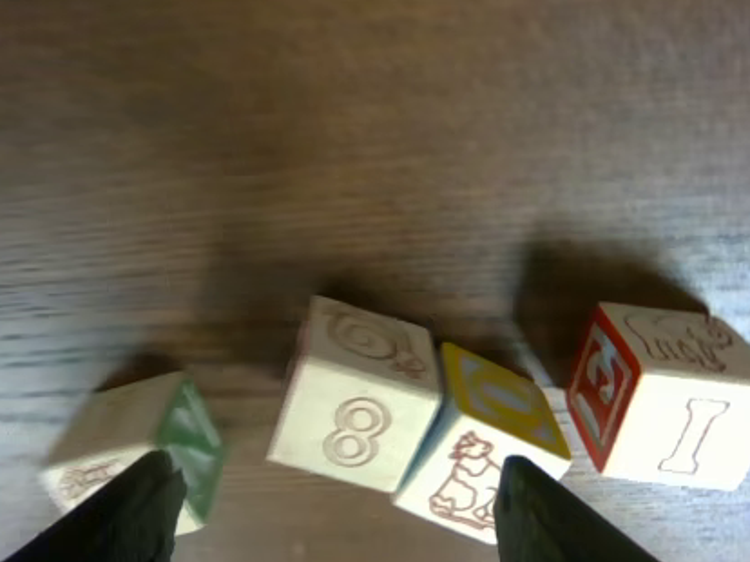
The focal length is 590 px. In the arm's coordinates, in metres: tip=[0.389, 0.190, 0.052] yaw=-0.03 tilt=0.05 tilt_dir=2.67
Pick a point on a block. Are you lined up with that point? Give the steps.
Block: at (678, 394)
Going straight down, the gripper lands at: (340, 379)
Gap right in the picture ≈ 0.069 m
Gap up in the picture ≈ -0.001 m
Picture right, in the arm's axes = (cos(yaw), sin(yaw)) = (cos(-0.03), sin(-0.03)) = (1.000, -0.030)
Picture up, in the arm's axes = (-sin(yaw), cos(yaw)) = (0.030, 1.000)
Move = gap right × picture right + gap up × picture up = 0.069 × (1.000, -0.030) + (-0.001) × (0.030, 1.000) = (0.069, -0.003) m
Target = tip + move = (0.389, 0.190) + (0.069, -0.003) = (0.458, 0.187) m
Distance to move = √(0.069² + (-0.003)²) = 0.069 m
Lined up (within 0.02 m)? 0.069 ≥ 0.02, so no
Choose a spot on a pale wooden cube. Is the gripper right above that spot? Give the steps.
Pale wooden cube: at (361, 405)
Going straight down, the gripper lands at: (340, 379)
Gap right in the picture ≈ 0.005 m
Gap up in the picture ≈ -0.007 m
Picture right, in the arm's axes = (cos(yaw), sin(yaw)) = (cos(-0.03), sin(-0.03)) = (1.000, -0.030)
Picture up, in the arm's axes = (-sin(yaw), cos(yaw)) = (0.030, 1.000)
Move = gap right × picture right + gap up × picture up = 0.005 × (1.000, -0.030) + (-0.007) × (0.030, 1.000) = (0.005, -0.007) m
Target = tip + move = (0.389, 0.190) + (0.005, -0.007) = (0.394, 0.183) m
Distance to move = √(0.005² + (-0.007)²) = 0.009 m
Lined up (within 0.02 m)? 0.009 < 0.02, so yes
